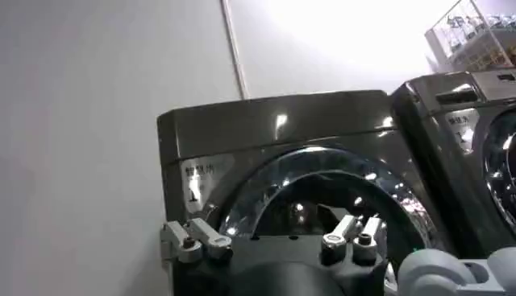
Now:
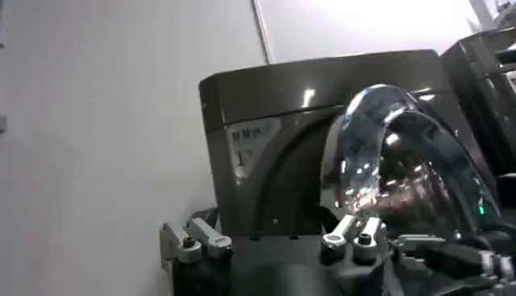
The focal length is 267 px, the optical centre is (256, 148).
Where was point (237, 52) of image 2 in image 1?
[211, 81]
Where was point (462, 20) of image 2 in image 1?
[421, 58]
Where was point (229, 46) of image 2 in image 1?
[203, 75]
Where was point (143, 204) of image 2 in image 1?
[108, 234]
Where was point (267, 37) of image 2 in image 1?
[241, 68]
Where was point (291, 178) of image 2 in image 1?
[243, 214]
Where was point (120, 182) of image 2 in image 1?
[84, 211]
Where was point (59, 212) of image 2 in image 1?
[13, 244]
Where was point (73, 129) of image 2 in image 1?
[38, 156]
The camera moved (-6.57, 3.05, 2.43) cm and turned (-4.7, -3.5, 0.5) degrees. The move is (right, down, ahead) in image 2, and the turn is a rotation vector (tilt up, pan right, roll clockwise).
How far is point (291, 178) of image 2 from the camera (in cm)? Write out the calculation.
In image 1: (243, 214)
Lens distortion: small
Without the rotation = (243, 214) rotated by (4.7, 3.5, -0.5) degrees = (260, 191)
Shift in x = 260 - 291 = -31 px
Pixels from centre = 260 - 256 = 4 px
Depth = (focal length × move right - pixels from centre × move ahead) / shift = (267 × (-6.57) - 4 × 2.43) / (-31) = (-1754.19 - 9.72) / (-31) = -1763.91 / (-31) = 56.9 cm
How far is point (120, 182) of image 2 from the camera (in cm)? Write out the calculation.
In image 1: (84, 211)
Lens distortion: small
Without the rotation = (84, 211) rotated by (4.7, 3.5, -0.5) degrees = (109, 188)
Shift in x = 109 - 120 = -11 px
Pixels from centre = 109 - 256 = -147 px
Depth = (focal length × move right - pixels from centre × move ahead) / shift = (267 × (-6.57) - (-147) × 2.43) / (-11) = (-1754.19 - (-357.21)) / (-11) = -1396.98 / (-11) = 127.0 cm
